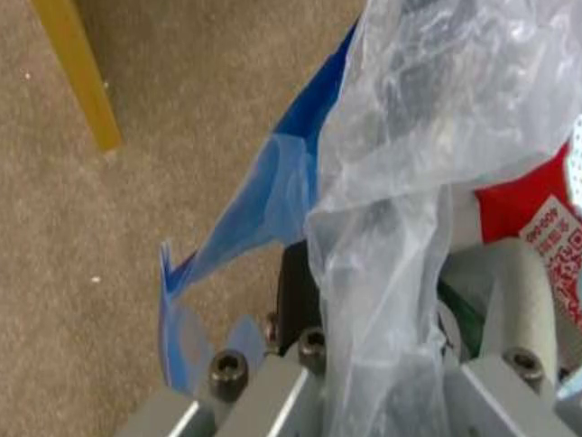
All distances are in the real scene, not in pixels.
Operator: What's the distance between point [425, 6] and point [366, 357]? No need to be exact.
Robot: I'd say 6 cm.
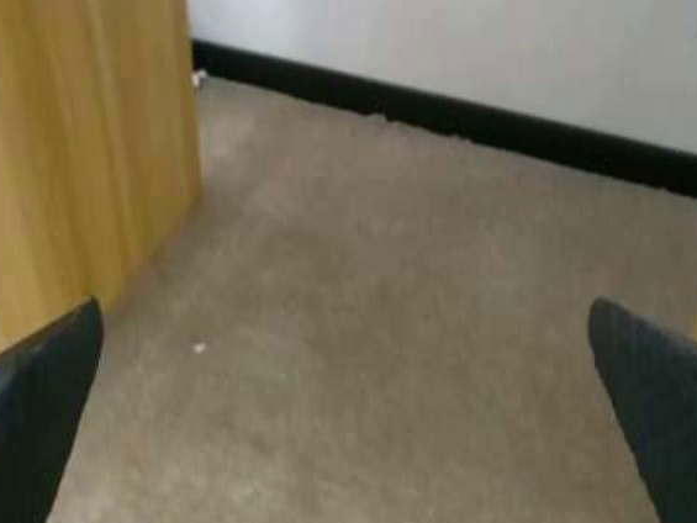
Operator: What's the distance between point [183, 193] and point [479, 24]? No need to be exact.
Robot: I'd say 48 cm.
